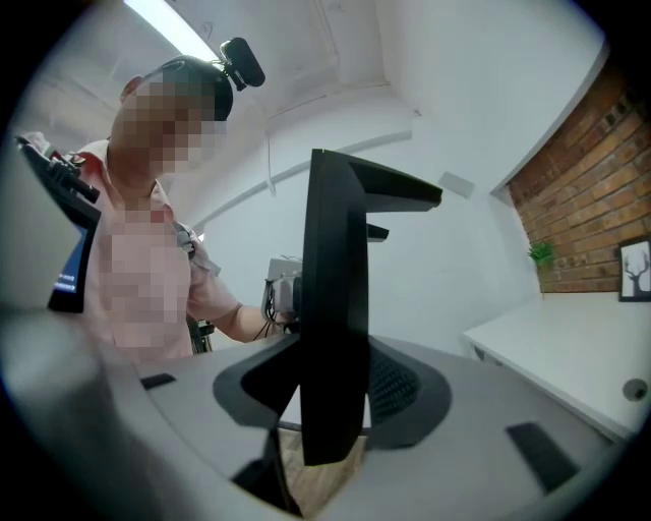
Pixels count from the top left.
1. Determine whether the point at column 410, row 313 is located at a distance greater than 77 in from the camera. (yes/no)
no
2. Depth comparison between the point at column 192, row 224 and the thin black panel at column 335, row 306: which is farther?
the point at column 192, row 224
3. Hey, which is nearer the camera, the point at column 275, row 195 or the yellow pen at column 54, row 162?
not in view
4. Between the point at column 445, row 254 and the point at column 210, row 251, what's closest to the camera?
the point at column 445, row 254
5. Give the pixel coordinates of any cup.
not in the image
